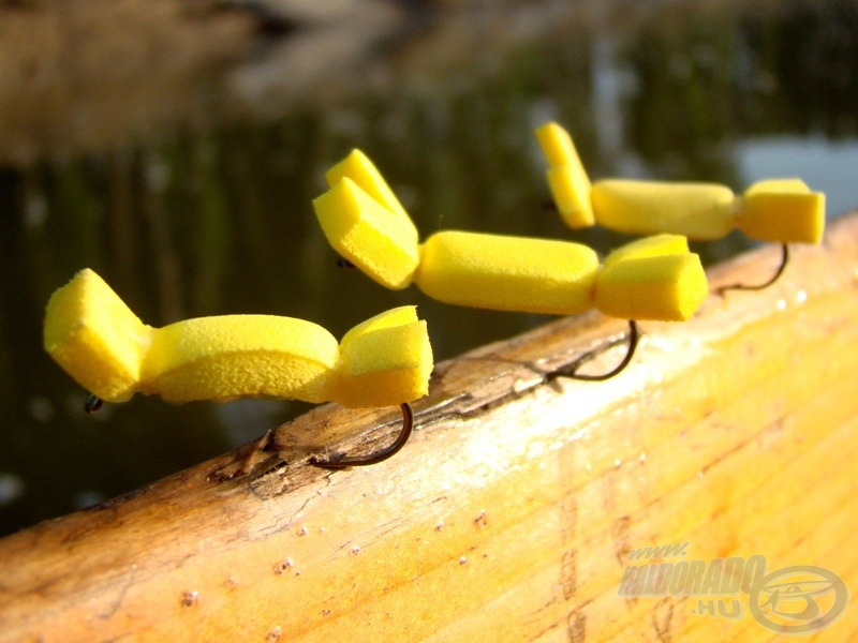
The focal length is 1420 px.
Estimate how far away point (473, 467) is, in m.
0.097
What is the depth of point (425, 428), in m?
0.097
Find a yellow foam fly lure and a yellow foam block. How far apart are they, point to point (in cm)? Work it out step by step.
Yellow foam fly lure: at (503, 259), depth ≈ 9.5 cm
Yellow foam block: at (234, 354), depth ≈ 8.2 cm
Difference in the image plane ≈ 1.7 cm
Depth difference = 9.5 − 8.2 = 1.3 cm
Straight-line distance = √(difference in the image plane² + depth difference²) = √(1.7² + 1.3²) = 2.1 cm
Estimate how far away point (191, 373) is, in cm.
8.2
